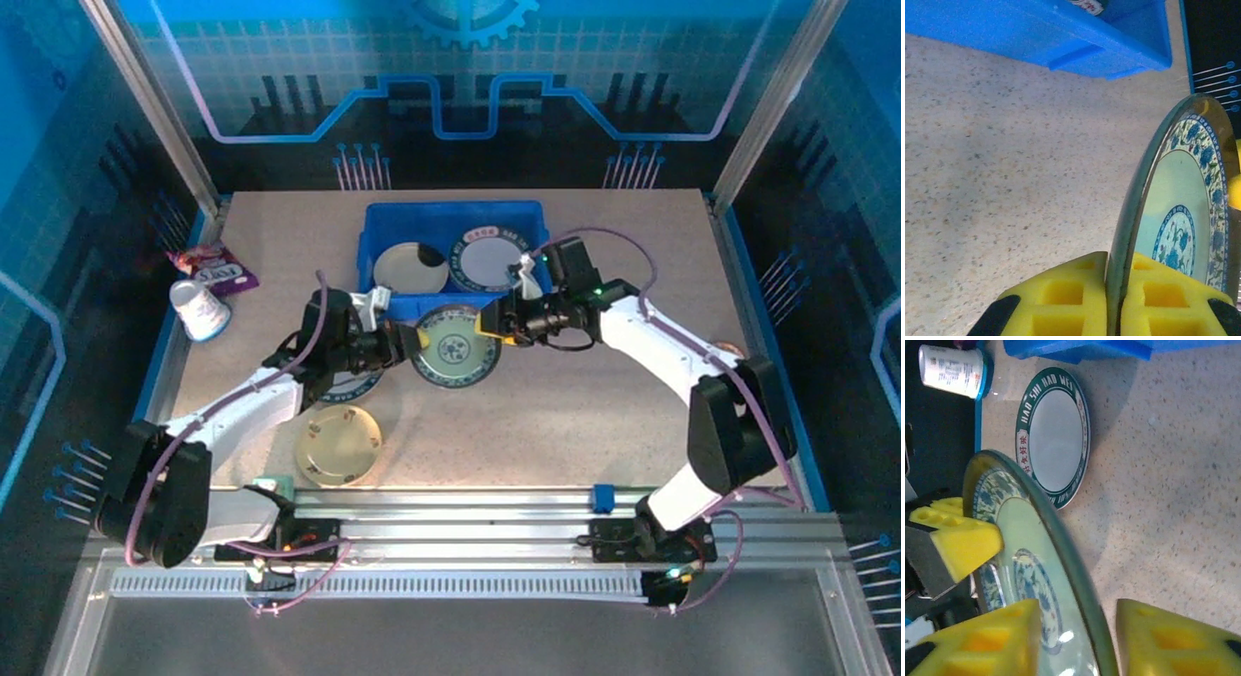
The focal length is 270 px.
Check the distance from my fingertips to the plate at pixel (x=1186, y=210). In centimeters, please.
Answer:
7.2
